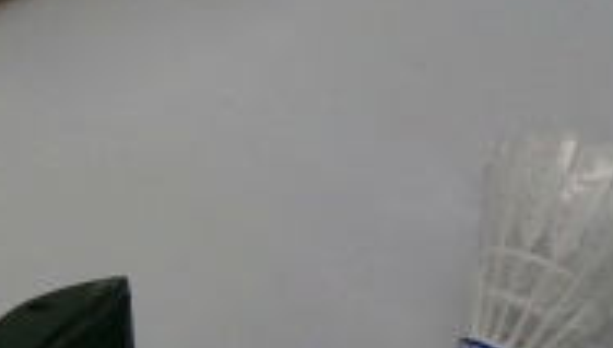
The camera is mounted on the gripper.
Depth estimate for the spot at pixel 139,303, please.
0.228 m
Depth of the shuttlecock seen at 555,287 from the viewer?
0.171 m
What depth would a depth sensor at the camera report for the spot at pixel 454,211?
0.233 m
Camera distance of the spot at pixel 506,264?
0.180 m
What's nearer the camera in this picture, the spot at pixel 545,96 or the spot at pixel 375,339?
the spot at pixel 375,339
